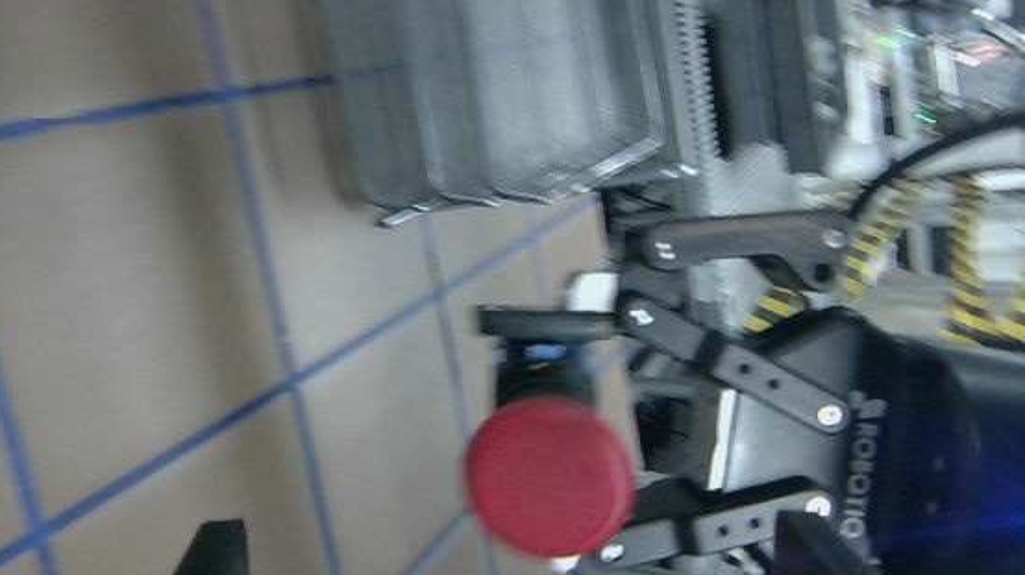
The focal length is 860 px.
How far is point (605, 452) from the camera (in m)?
0.207
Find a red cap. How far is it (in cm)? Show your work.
Location: (550, 476)
Edge pixels: (467, 476), (631, 476)
Apparent span = 631 - 467 = 164 px
True span ≈ 4.0 cm
Distance = focal length × true span / apparent span = 860 × 4.0 / 164 = 21.0 cm
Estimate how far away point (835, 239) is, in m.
0.246
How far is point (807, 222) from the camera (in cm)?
24.6
